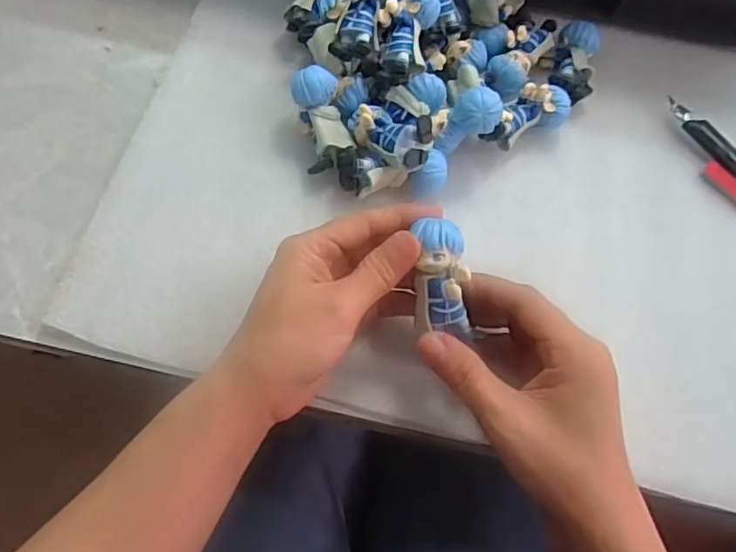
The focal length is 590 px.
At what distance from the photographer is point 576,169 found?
395mm

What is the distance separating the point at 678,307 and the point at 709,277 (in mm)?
29

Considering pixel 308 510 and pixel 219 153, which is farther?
pixel 308 510

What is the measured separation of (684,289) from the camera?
0.38m

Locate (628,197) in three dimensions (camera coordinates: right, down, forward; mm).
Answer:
(168, -53, 396)

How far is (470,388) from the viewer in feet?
0.93

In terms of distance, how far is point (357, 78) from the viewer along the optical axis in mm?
359

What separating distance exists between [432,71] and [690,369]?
23.2 cm

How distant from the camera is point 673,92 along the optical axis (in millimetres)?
425

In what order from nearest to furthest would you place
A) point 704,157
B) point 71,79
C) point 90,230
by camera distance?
point 90,230 < point 71,79 < point 704,157

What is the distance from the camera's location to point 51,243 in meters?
0.32

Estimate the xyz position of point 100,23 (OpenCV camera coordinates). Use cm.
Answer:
(-18.9, -17.9, 38.4)

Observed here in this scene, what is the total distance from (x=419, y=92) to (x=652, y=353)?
0.20m

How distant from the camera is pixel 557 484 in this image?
27.3 centimetres

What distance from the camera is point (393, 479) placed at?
0.50 metres

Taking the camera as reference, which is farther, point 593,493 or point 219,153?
point 219,153

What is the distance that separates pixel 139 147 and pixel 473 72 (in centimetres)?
21.5

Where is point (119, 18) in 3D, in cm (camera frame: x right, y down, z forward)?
(-17.7, -18.3, 38.8)

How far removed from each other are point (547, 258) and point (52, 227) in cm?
29.3

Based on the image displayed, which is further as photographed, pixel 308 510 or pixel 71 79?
pixel 308 510

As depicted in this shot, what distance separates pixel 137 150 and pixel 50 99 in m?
0.07

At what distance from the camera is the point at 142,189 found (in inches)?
13.19

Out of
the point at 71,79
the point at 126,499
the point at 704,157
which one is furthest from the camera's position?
the point at 704,157
